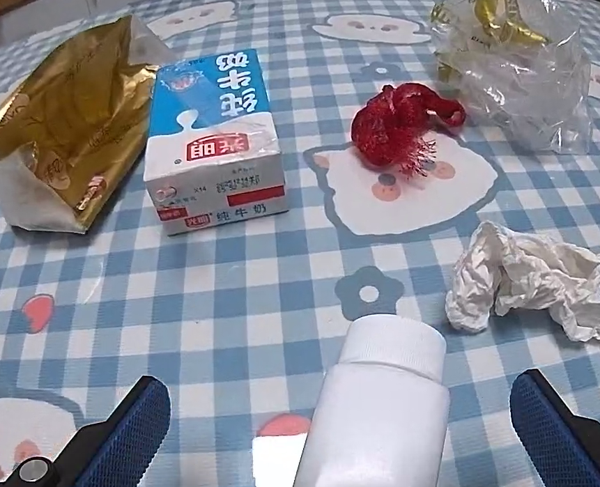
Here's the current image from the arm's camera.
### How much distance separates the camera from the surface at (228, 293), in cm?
~19.2 cm

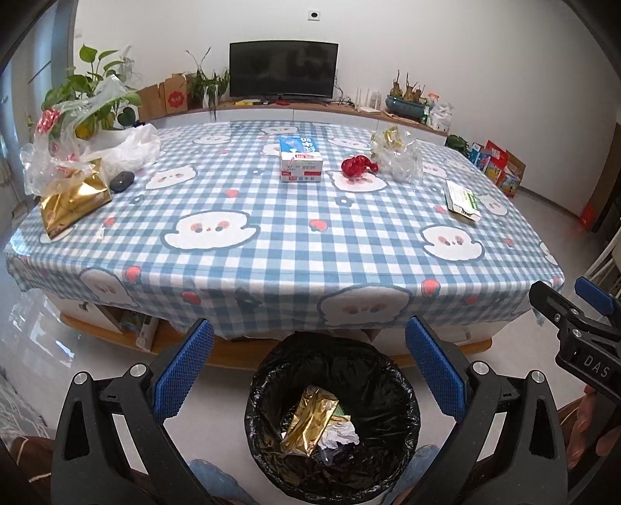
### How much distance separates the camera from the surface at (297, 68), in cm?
~124.9 cm

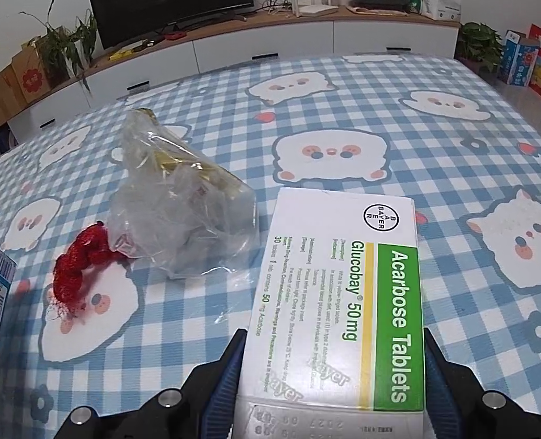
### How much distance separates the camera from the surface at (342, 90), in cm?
~36.0 cm

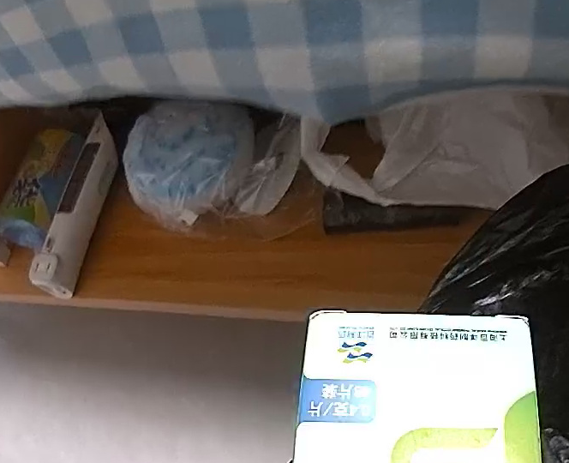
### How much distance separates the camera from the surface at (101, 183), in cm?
~41.6 cm

